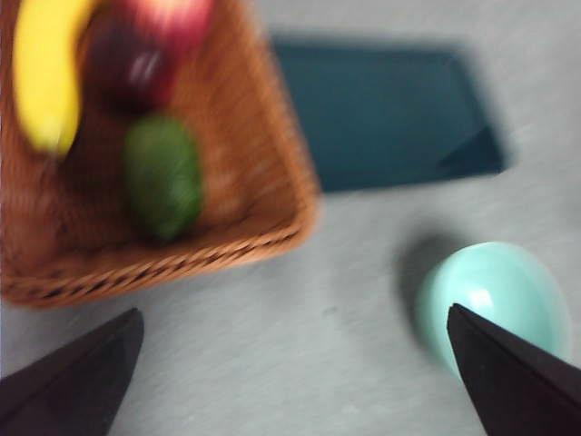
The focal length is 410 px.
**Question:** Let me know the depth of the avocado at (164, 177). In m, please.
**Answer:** It's about 0.25 meters away.

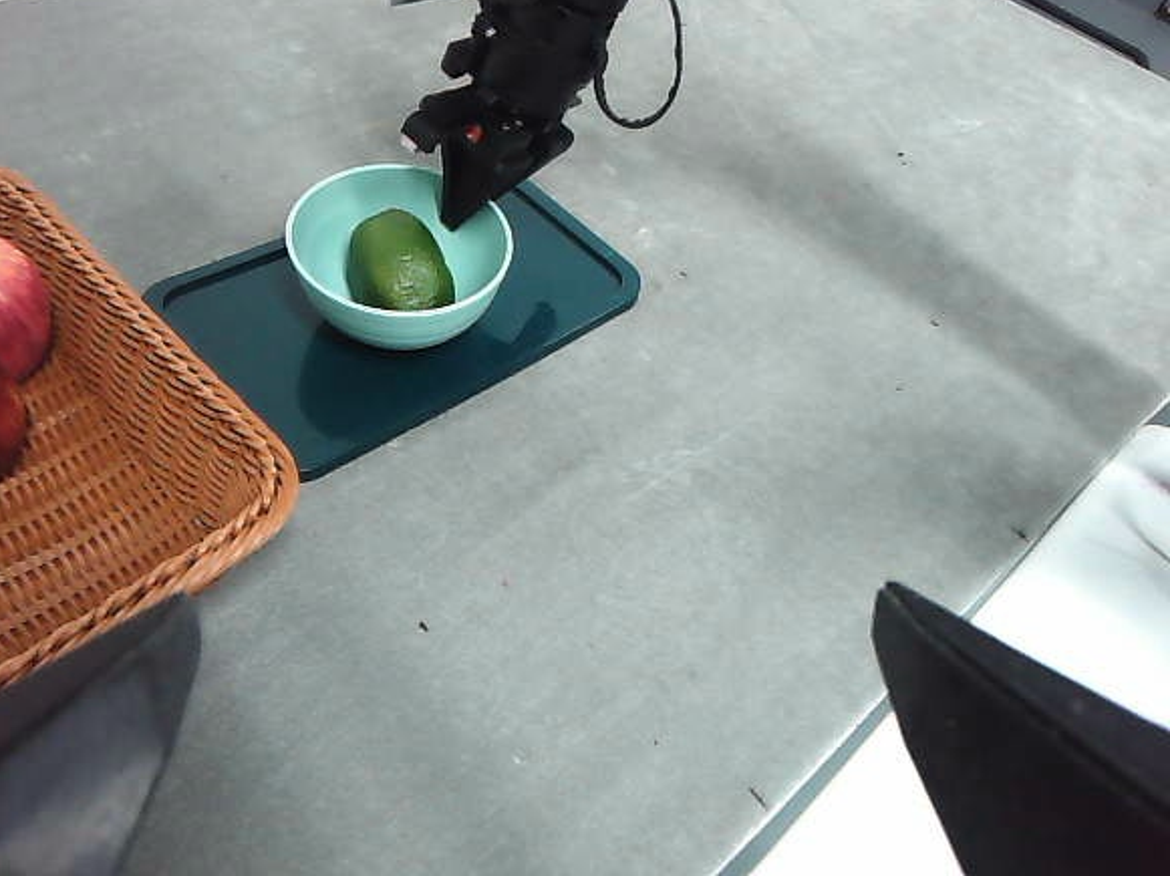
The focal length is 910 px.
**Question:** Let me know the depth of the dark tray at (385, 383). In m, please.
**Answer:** It's about 0.50 meters away.

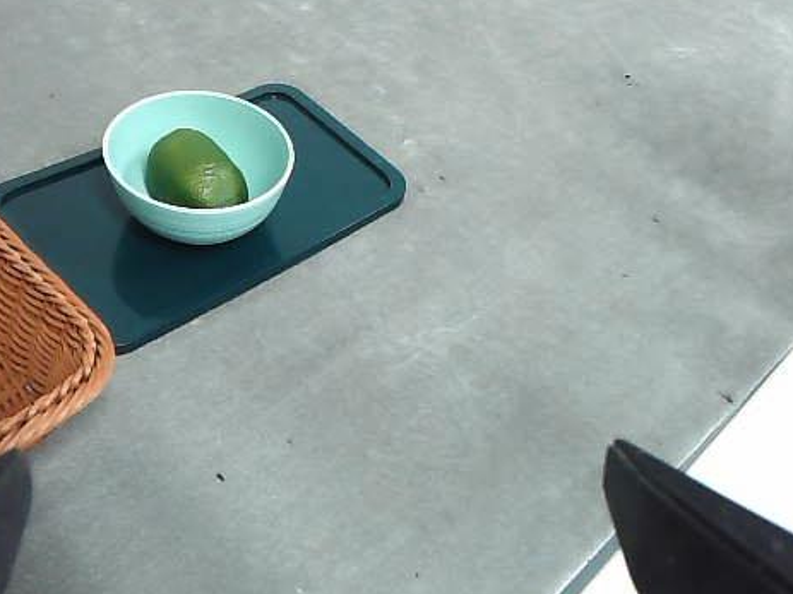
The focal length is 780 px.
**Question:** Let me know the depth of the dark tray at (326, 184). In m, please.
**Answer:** It's about 0.58 meters away.

